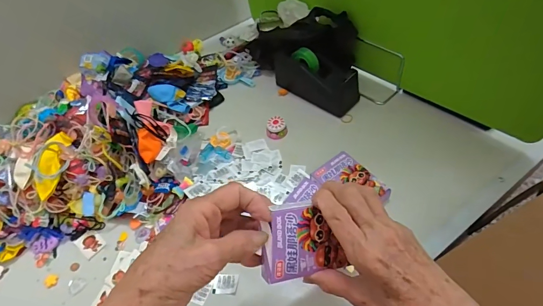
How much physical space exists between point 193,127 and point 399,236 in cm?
40.3

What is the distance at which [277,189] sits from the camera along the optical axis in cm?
50.7

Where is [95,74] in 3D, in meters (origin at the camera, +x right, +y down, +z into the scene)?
(-0.297, -0.133, 0.585)

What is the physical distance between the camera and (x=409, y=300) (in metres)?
0.26

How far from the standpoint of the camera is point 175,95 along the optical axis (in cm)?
60.5

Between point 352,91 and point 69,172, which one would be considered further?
point 352,91

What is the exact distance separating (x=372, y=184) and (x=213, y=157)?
0.816 ft

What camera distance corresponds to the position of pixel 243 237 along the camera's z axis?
0.27m

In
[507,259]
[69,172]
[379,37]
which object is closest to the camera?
[507,259]

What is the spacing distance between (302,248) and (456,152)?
364 millimetres

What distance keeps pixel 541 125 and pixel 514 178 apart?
0.253 feet

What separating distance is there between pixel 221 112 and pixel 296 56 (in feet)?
0.54

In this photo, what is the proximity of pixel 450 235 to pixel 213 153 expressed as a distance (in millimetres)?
361

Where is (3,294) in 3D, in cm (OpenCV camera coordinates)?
(-35.0, 18.4, 45.0)

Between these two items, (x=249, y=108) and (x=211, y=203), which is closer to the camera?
(x=211, y=203)

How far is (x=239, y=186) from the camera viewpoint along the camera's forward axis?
28.7cm

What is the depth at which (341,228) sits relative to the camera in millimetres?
284

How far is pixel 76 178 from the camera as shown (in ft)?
1.61

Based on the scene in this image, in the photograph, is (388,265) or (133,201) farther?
(133,201)

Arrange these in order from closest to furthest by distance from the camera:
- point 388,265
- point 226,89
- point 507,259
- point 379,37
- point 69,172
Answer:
point 388,265
point 507,259
point 69,172
point 379,37
point 226,89

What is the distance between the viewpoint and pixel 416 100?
1.970ft

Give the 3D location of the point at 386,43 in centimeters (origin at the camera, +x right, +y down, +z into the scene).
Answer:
(19.1, -18.1, 57.4)

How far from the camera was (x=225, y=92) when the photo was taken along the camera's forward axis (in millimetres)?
655
